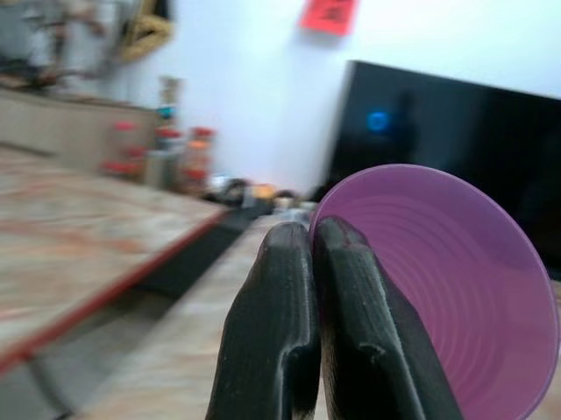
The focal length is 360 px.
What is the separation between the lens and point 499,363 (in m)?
0.102

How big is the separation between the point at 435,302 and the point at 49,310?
42.7 centimetres

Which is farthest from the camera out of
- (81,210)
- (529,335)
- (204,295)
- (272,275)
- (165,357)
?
(81,210)

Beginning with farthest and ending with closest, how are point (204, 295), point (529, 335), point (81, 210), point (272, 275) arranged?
point (81, 210) > point (204, 295) > point (529, 335) > point (272, 275)

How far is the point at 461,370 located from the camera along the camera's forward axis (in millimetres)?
109

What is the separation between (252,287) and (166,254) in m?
0.642

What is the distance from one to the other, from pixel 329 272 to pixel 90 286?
18.78 inches

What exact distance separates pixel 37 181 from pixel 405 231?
998 mm

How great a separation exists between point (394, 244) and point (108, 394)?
29.9 centimetres

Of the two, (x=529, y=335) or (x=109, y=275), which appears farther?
(x=109, y=275)

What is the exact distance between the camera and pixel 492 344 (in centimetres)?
10.8

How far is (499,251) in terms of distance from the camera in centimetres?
11.5

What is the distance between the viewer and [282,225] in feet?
0.304

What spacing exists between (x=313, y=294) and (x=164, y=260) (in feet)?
2.092

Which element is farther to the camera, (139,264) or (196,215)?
(196,215)

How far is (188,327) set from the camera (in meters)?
0.417

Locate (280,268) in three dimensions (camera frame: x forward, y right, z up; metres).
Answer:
(0.068, -0.001, -0.011)

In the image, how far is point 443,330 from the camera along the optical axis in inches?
4.80

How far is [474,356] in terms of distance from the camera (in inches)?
4.31

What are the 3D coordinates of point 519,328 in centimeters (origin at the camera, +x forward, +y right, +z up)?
(10.4, 6.9, -3.5)

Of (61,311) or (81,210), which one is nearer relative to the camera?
(61,311)

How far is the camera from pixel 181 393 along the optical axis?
1.054ft

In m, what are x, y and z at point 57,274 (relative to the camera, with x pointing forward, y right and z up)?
(0.474, -0.304, -0.089)
